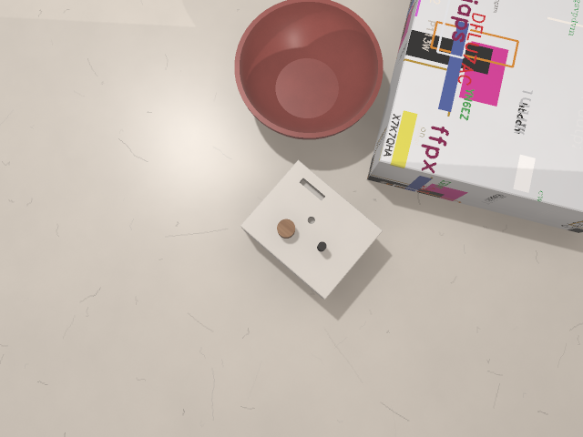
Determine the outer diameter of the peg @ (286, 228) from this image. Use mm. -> 12 millimeters
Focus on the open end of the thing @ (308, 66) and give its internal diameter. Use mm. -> 98 millimeters
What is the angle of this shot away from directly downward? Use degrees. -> 8°
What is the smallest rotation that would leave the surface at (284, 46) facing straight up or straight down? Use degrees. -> 46°
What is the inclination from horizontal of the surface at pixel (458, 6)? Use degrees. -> 0°
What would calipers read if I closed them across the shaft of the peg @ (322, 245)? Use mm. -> 6 millimeters
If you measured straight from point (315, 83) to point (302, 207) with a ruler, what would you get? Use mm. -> 110 millimeters
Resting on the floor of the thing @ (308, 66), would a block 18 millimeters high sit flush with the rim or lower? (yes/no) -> yes
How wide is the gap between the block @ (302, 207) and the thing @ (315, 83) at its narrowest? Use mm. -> 15 millimeters
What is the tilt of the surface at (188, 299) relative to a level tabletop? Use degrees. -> 0°
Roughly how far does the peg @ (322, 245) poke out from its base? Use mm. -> 12 millimeters
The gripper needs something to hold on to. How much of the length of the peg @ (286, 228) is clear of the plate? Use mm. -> 9 millimeters
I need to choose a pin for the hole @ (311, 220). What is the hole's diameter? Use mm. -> 5 millimeters
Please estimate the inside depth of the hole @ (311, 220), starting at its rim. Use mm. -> 6 millimeters
